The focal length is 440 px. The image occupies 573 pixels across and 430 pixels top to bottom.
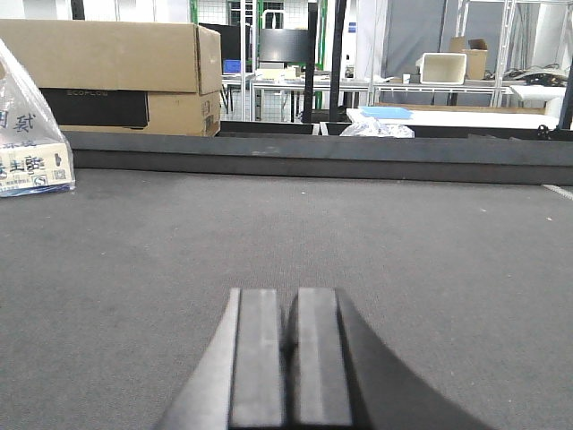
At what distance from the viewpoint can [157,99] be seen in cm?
90.5

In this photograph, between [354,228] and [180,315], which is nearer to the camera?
[180,315]

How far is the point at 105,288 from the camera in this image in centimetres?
46.7

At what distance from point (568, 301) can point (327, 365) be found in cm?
48.2

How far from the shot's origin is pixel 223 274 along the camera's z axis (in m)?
0.504

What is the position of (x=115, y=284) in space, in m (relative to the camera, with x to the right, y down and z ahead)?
(-0.181, 0.091, 0.477)

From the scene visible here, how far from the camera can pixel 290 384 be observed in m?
0.083

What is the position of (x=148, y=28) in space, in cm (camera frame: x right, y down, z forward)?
(-26.4, -33.3, 86.2)

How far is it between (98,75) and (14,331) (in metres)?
0.621

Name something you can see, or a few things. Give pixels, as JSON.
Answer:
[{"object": "white tub", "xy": [441, 66]}]

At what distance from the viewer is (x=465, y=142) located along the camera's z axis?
2.821 feet

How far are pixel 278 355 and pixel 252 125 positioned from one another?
1740 millimetres

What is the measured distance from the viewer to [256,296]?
0.108m

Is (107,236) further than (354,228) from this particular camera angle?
No

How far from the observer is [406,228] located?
0.646 metres

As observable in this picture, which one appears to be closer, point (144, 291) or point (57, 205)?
point (144, 291)

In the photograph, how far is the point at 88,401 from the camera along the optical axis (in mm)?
319

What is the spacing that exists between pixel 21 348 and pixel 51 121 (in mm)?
498
